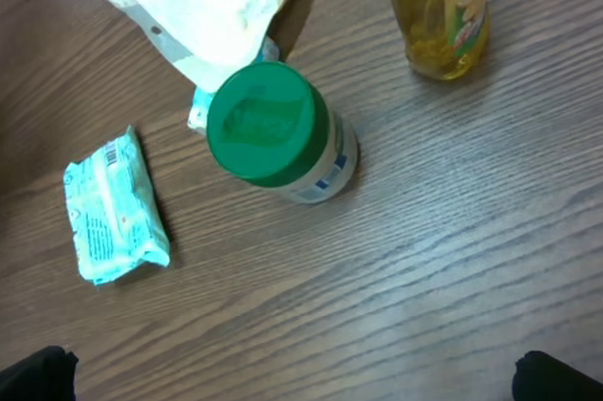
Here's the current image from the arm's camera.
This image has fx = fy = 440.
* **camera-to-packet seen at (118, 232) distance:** 0.340 m.
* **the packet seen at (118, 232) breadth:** 0.071 m.
